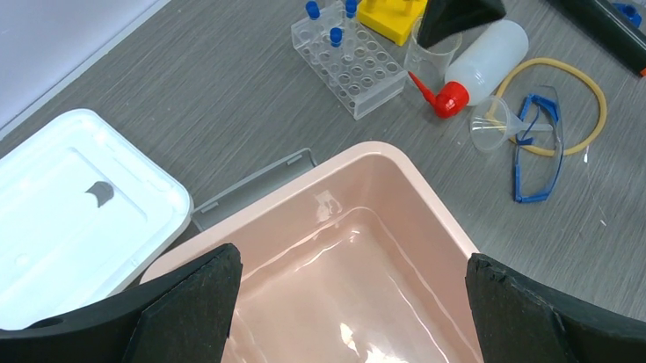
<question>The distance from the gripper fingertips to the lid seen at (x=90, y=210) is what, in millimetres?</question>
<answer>348 mm</answer>
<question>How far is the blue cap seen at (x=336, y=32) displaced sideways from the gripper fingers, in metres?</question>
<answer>Left: 0.021 m</answer>
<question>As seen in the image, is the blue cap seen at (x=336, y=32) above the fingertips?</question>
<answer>Yes</answer>
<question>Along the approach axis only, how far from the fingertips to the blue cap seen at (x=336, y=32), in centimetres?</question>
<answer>31.5 cm</answer>
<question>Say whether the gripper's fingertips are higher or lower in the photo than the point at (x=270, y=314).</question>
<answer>Higher</answer>
